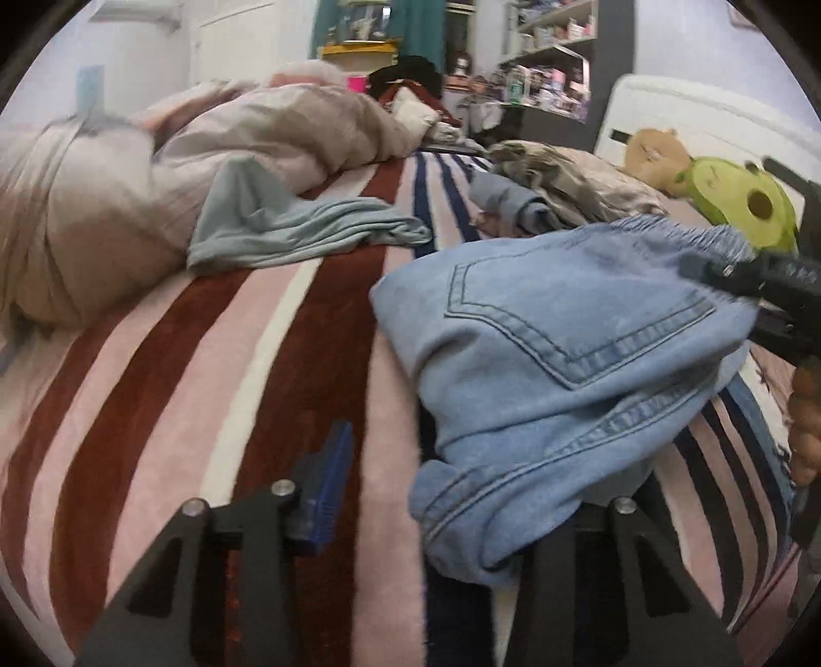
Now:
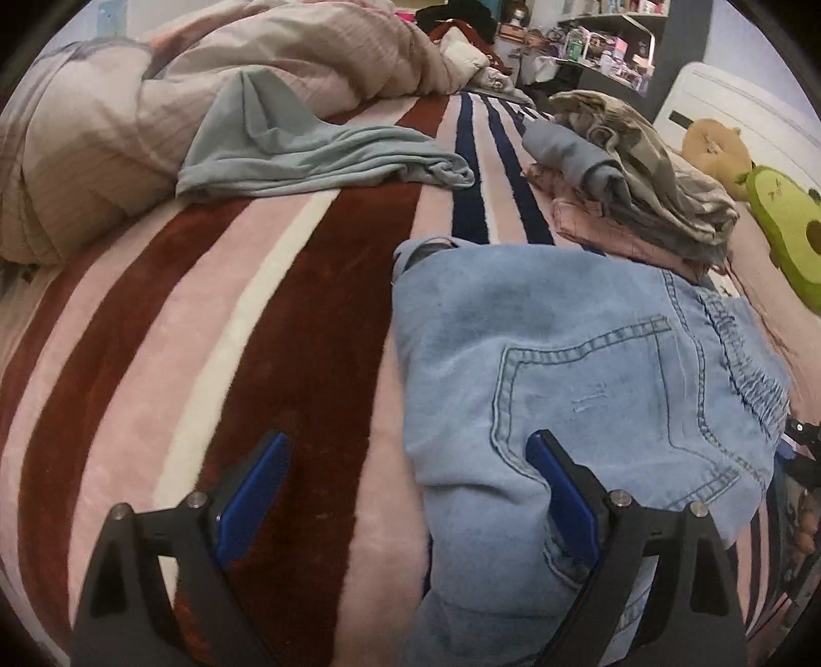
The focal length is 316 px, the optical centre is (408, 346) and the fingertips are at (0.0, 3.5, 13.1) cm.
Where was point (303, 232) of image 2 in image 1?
[299, 291]
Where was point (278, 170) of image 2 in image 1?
[270, 244]
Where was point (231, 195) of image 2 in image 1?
[233, 268]
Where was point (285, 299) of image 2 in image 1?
[294, 338]
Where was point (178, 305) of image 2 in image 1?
[207, 349]
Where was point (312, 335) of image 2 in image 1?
[319, 359]
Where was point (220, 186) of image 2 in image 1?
[225, 260]
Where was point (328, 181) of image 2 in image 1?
[312, 251]
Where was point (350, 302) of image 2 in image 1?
[344, 335]
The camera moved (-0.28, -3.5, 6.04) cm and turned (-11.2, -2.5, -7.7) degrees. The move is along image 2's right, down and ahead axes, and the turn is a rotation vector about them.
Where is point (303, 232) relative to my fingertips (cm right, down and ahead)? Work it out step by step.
Same point in image 1: (299, 291)
Lens distortion: too large to triangulate
Estimated depth: about 22.0 cm
Right of the camera: about -8.1 cm
Down from the camera: about -8.7 cm
From the fingertips = (right, down, depth) - fingertips = (-8.1, -8.7, 22.0) - (0.0, 3.5, 13.1) = (-8.1, -12.2, 8.9) cm
Would the fingertips close on that exact spot? no
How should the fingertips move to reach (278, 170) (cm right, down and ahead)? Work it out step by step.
Same point in image 1: (270, 244)
Lens distortion: too large to triangulate
Estimated depth: about 24.3 cm
Right of the camera: about -12.2 cm
Down from the camera: about -16.4 cm
From the fingertips = (right, down, depth) - fingertips = (-12.2, -16.4, 24.3) - (0.0, 3.5, 13.1) = (-12.2, -19.9, 11.2) cm
Would the fingertips close on that exact spot? no
